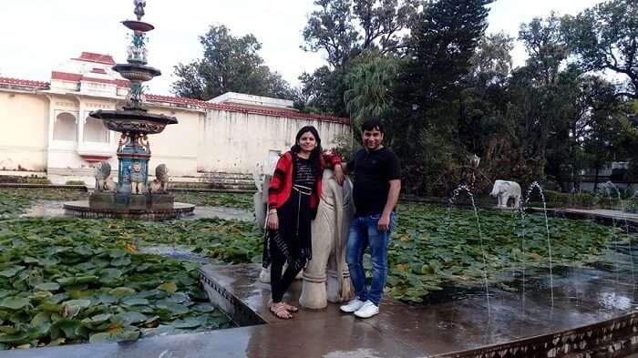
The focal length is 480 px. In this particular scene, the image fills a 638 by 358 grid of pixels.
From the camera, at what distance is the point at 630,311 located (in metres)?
3.14

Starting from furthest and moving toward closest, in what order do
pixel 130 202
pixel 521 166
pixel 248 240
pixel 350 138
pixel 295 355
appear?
pixel 350 138
pixel 521 166
pixel 130 202
pixel 248 240
pixel 295 355

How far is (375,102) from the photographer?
68.2 ft

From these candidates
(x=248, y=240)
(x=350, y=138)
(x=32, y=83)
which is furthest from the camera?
(x=350, y=138)

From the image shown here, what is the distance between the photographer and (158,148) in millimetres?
19953

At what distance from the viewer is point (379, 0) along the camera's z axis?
2614 cm

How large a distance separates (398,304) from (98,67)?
764 inches

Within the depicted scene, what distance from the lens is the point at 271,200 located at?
283 centimetres

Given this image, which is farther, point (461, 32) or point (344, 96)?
point (344, 96)

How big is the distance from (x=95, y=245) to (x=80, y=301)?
6.44 ft

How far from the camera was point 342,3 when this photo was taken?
86.7ft

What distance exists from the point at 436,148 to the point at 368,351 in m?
15.7

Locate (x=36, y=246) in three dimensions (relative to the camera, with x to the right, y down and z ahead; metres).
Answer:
(-2.79, 0.67, 4.74)

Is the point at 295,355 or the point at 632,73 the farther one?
the point at 632,73

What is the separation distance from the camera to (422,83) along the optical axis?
17.8 meters

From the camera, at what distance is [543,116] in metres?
20.0

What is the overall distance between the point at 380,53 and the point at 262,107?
675cm

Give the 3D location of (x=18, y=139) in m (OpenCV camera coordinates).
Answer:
(-11.29, -1.47, 18.02)

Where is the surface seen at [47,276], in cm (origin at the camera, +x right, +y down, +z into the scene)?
(-211, 76, 373)

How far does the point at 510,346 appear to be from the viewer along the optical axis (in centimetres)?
242

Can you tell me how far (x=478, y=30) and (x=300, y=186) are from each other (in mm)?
16885

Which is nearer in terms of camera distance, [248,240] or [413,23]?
[248,240]

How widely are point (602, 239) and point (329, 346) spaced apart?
706cm
